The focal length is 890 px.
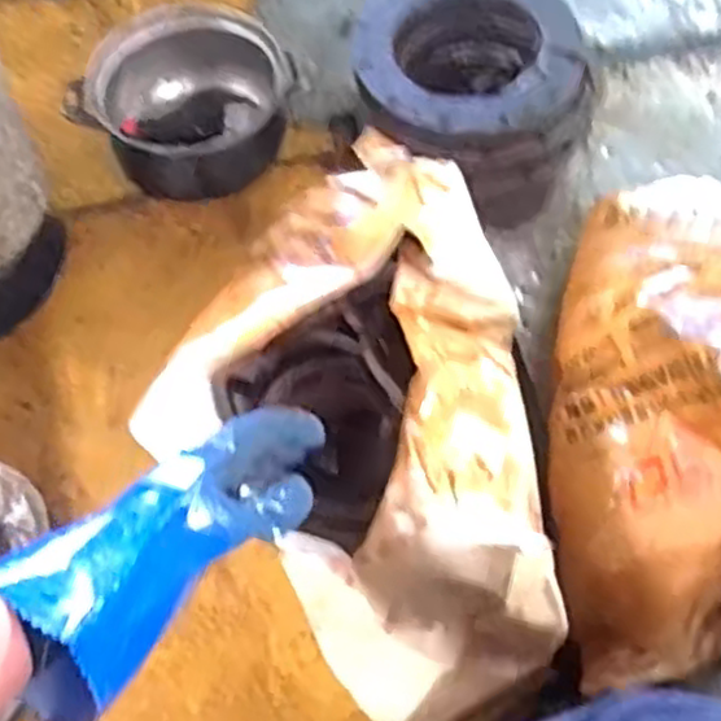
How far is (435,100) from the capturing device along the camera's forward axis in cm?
89.0

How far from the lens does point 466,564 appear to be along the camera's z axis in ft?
1.98

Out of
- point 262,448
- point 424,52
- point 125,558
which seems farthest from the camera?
point 424,52

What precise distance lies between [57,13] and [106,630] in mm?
925

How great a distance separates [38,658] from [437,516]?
0.28m

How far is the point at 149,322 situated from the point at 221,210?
0.515 ft

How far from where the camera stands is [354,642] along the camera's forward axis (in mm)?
778

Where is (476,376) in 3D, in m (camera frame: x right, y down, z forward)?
(0.091, 0.012, 0.709)

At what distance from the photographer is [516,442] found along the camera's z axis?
0.72m

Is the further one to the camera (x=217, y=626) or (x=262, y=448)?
(x=217, y=626)

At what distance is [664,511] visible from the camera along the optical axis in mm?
749

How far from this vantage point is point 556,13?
927mm

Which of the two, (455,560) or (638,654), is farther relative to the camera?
(638,654)

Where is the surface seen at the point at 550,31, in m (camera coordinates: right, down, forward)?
(0.196, -0.339, 0.912)

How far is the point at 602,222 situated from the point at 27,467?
0.63 meters

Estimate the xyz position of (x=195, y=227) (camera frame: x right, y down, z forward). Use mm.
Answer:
(-189, -152, 1010)

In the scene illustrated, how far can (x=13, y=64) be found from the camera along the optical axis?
109.7 cm

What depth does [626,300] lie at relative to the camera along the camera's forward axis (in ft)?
2.54

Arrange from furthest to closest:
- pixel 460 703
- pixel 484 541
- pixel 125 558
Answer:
pixel 460 703
pixel 484 541
pixel 125 558

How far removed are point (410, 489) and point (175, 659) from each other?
33.8 cm

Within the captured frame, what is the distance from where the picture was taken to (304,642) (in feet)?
2.72

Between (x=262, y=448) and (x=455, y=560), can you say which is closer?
(x=262, y=448)

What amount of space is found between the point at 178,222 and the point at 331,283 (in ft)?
1.27
